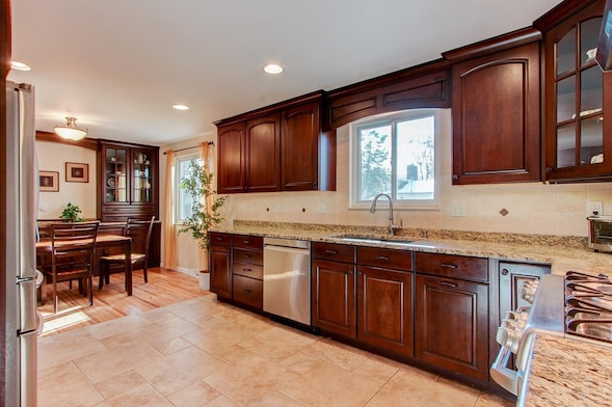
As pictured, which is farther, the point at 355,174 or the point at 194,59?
the point at 355,174

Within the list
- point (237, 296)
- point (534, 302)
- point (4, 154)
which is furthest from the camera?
point (237, 296)

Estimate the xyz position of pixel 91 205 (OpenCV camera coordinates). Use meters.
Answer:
(-3.74, 0.03, 5.48)

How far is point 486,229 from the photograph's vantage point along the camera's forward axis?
2.45 m

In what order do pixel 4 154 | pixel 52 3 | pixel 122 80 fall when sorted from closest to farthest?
1. pixel 4 154
2. pixel 52 3
3. pixel 122 80

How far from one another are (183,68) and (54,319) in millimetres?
2868

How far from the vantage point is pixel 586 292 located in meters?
1.00

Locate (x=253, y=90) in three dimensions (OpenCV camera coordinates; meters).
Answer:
(-0.52, -1.11, 3.13)

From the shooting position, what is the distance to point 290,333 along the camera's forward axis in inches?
114

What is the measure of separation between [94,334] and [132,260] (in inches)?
61.9

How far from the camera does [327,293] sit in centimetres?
272

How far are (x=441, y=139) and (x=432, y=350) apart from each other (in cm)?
166

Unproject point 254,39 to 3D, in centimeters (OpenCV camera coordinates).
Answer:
(-35, -111, 215)

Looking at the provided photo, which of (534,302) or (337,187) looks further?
(337,187)

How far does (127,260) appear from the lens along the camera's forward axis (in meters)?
4.08

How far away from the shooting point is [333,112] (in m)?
3.18

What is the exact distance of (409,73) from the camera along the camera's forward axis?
8.55 ft

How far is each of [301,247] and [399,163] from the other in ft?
3.95

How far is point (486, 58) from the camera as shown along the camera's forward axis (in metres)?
2.22

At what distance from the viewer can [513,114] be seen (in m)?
2.10

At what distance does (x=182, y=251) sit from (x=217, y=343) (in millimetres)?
3229

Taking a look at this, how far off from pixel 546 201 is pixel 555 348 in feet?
6.48

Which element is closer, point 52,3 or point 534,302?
point 534,302
